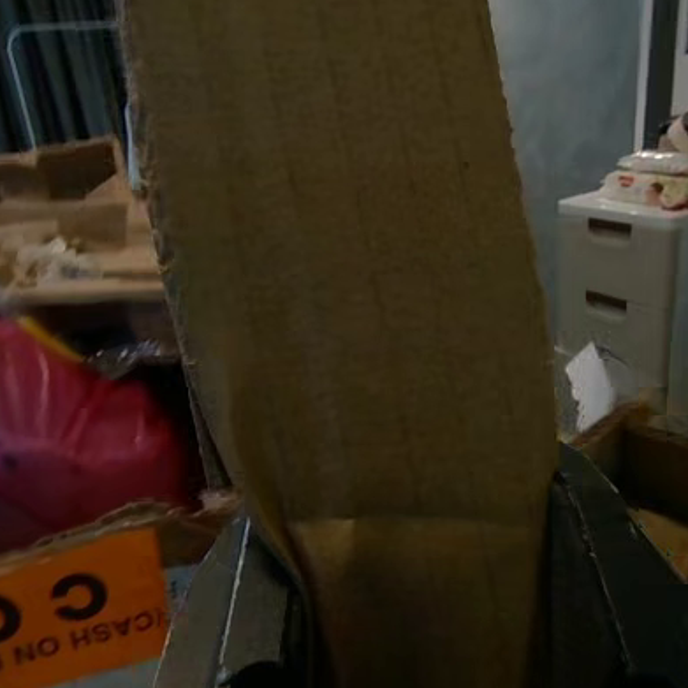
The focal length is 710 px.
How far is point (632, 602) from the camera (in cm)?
6.8
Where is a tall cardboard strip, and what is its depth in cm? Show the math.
Location: (340, 289)
Opposite edges: (193, 378), (544, 312)
Size in the image = √((544 - 193)² + (378 - 312)²) = 357 px
Physical size ≈ 4.0 cm
Depth = focal length × physical size / size in the image = 710 × 4.0 / 357 = 8.0 cm
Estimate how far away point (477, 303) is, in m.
0.08
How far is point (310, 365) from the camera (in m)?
0.08
